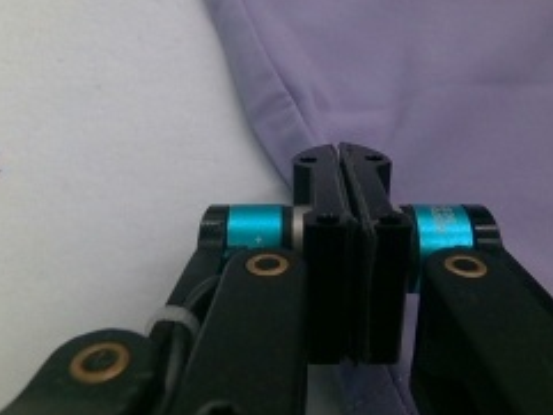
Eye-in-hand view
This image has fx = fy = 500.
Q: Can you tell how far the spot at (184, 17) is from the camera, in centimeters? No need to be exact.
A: about 15 cm
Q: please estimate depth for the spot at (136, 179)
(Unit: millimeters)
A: about 117 mm
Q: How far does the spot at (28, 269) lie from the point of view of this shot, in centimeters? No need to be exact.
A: about 11 cm
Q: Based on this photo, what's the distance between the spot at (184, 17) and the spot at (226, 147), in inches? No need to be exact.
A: about 2 in
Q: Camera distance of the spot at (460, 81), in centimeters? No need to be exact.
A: about 13 cm
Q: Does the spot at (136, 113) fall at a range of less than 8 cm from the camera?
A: no
